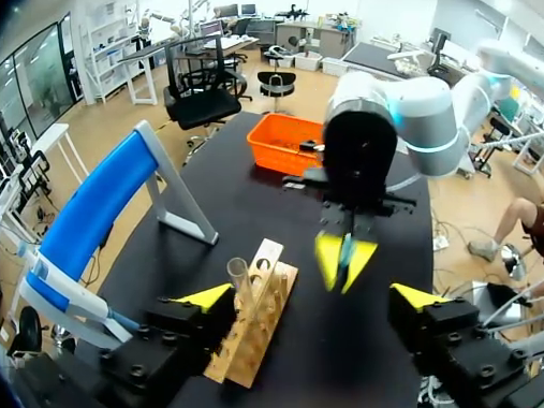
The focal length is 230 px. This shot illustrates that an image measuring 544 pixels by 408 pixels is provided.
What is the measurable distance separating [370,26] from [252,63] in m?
2.547

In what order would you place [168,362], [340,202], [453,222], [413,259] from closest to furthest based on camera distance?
[168,362] → [340,202] → [413,259] → [453,222]

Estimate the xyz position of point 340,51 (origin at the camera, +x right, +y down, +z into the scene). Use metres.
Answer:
(0.996, -2.483, 2.950)

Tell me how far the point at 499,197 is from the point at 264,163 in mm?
2605

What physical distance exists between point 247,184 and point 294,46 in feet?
8.262

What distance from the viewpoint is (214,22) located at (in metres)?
1.612

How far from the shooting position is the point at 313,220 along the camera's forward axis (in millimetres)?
502

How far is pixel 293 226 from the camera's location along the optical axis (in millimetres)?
493

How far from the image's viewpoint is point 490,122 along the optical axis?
1542 mm

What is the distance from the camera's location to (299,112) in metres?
2.297

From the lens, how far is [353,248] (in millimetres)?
172

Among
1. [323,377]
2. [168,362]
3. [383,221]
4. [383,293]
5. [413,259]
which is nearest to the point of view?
[168,362]

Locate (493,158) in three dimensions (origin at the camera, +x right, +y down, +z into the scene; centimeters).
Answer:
(296.6, -65.2, 196.1)

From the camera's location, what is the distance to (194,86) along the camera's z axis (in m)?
1.551

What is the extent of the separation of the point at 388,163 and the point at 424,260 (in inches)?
14.28

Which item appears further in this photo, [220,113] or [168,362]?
[220,113]

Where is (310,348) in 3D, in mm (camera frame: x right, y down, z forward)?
(57, 250, 333)

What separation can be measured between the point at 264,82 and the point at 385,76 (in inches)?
37.84

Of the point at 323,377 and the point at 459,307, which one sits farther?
the point at 323,377

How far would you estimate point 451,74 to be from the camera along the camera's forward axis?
3001 millimetres

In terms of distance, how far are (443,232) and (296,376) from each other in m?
1.580

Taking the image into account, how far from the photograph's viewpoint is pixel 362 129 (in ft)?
0.589

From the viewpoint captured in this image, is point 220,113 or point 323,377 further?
point 220,113
